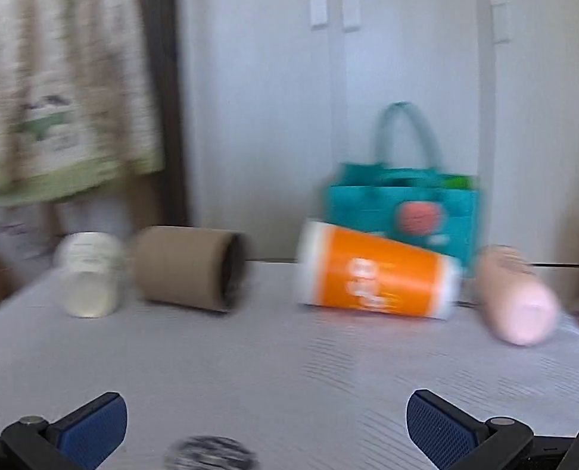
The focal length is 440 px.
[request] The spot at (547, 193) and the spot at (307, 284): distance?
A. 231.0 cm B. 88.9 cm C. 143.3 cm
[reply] B.
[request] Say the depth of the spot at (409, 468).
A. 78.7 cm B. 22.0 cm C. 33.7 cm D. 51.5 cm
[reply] B.
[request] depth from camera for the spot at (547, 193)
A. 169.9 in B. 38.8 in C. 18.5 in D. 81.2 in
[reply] B.
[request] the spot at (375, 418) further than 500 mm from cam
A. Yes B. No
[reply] B.
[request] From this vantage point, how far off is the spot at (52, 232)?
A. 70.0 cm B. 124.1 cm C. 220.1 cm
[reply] B.
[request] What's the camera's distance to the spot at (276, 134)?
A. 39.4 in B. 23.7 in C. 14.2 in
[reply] A.
